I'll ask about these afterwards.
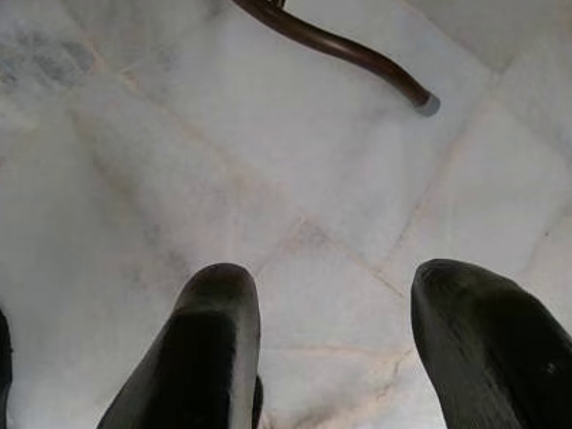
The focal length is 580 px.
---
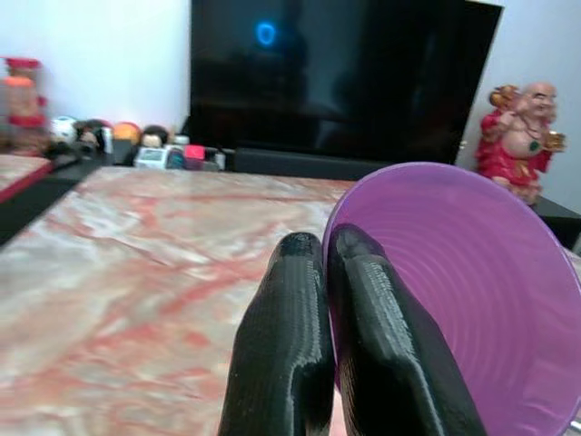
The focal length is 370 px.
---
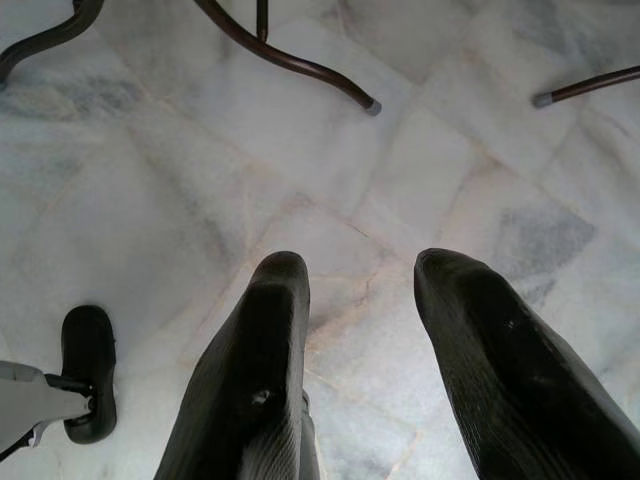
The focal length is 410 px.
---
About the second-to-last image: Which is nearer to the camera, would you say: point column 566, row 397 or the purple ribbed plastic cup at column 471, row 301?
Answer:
Point column 566, row 397.
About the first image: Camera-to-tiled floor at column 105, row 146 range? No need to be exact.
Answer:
Around 26 inches.
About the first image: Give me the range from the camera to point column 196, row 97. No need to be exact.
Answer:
Around 26 inches.
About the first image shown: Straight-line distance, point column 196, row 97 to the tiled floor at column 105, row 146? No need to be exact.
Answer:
Around 5 inches.
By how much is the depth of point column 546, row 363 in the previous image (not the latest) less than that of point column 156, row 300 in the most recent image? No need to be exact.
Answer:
21 inches.
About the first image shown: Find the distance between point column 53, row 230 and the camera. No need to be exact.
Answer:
Around 25 inches.
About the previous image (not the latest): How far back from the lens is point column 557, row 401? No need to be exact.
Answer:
Around 4 inches.
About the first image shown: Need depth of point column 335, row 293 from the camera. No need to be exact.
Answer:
Around 26 inches.
